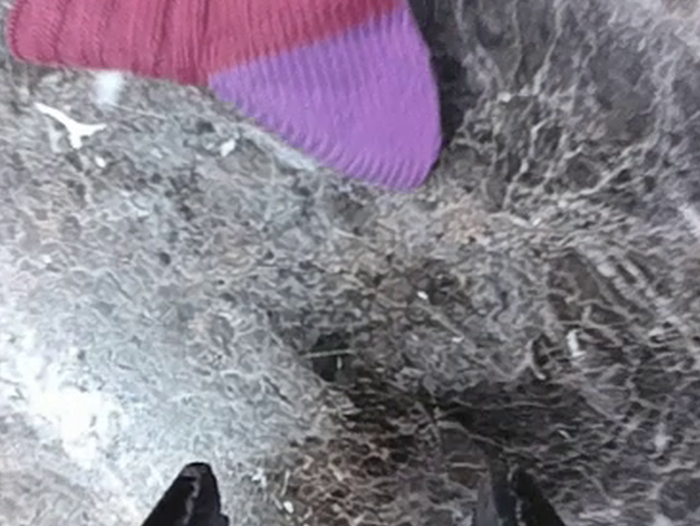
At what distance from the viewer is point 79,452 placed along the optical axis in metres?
0.134

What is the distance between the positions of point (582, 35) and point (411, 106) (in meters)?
0.046

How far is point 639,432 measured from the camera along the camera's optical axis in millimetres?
135

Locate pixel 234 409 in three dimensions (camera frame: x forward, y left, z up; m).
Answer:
(0.135, 0.024, -0.031)

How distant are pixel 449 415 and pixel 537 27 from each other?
0.285 feet

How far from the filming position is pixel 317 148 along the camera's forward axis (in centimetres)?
12.8

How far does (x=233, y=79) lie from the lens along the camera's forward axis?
0.126m

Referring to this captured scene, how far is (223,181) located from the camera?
0.135m

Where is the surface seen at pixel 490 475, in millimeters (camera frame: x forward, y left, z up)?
(135, -30, -46)

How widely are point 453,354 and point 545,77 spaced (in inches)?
2.49

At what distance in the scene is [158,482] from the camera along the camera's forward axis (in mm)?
134

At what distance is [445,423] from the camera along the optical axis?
0.135 m

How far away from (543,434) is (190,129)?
0.100 m

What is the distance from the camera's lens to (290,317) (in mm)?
135

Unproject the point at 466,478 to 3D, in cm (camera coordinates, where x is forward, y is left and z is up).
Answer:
(13.4, -2.5, -4.6)

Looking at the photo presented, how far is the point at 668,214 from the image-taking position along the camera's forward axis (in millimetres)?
136

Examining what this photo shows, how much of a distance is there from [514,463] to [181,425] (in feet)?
0.237

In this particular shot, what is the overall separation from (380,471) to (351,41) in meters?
0.088
